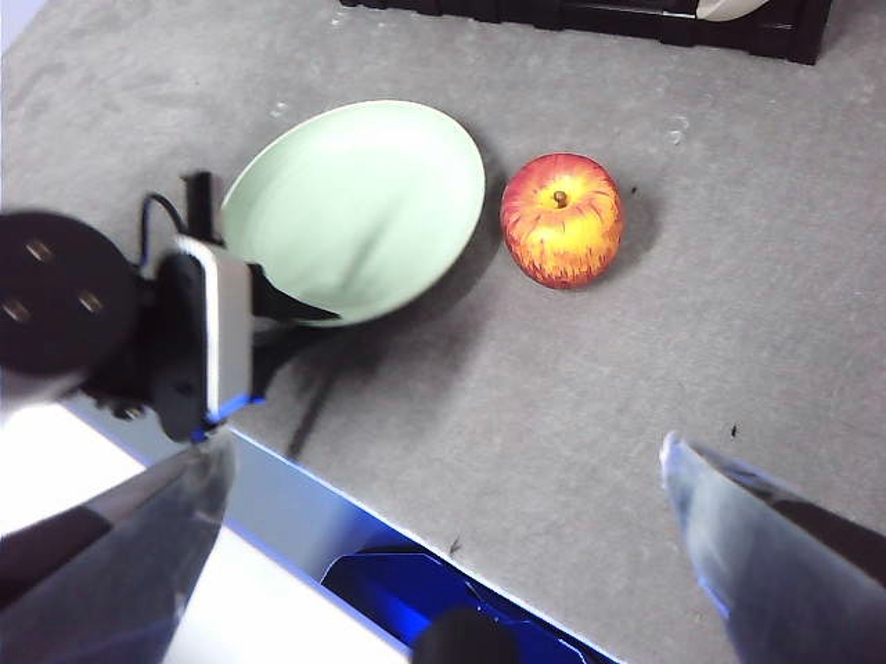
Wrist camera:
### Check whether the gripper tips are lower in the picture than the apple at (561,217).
yes

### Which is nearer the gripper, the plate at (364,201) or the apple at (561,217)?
the apple

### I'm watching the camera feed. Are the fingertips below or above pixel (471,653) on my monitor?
above

